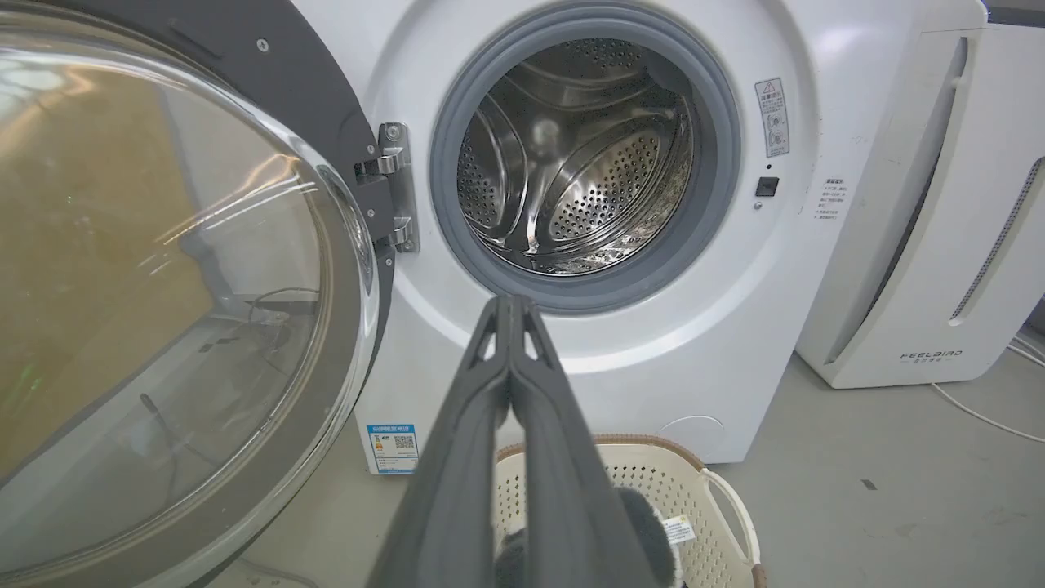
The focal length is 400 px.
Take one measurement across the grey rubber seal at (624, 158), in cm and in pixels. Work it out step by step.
Real size ≈ 33.3 cm
Opposite edges: (431, 158), (740, 158)
Size in the image = 740 - 431 = 309 px
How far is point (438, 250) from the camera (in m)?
0.469
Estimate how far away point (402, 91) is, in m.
0.390
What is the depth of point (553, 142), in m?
0.786
